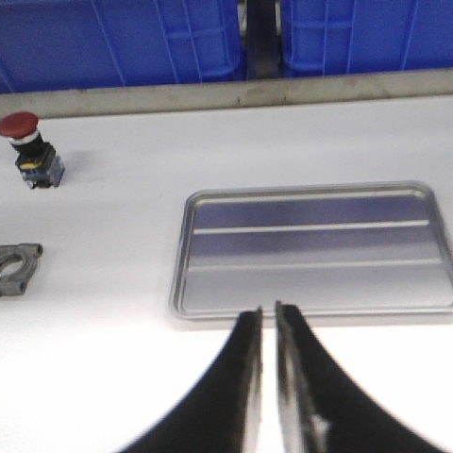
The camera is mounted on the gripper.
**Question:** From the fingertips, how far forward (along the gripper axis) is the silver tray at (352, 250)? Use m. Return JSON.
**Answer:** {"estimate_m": 0.271}

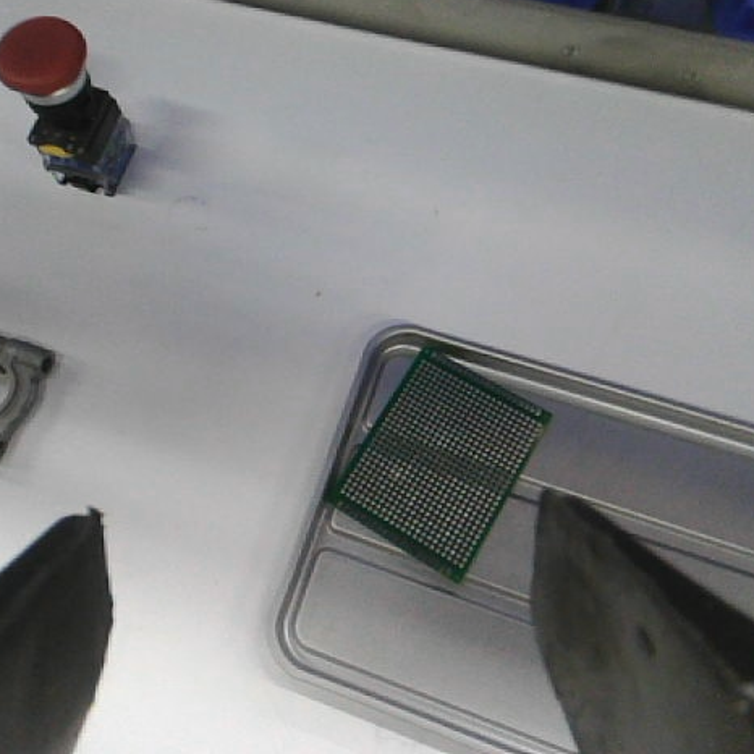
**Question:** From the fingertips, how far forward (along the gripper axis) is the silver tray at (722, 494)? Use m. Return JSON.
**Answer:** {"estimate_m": 0.172}

